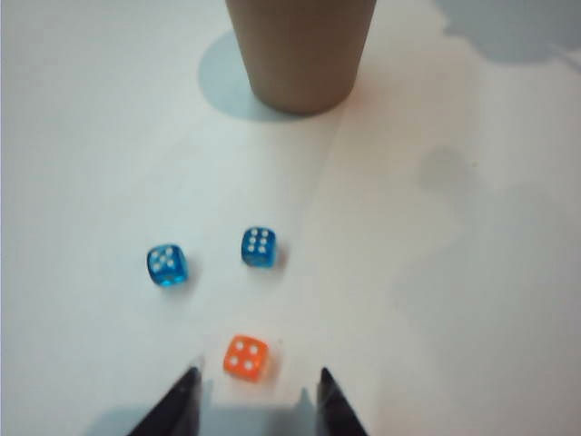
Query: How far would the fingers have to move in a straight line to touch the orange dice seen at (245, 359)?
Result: 1.4 in
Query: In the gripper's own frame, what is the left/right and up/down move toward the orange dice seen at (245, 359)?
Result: left 0.3 in, then down 0.9 in
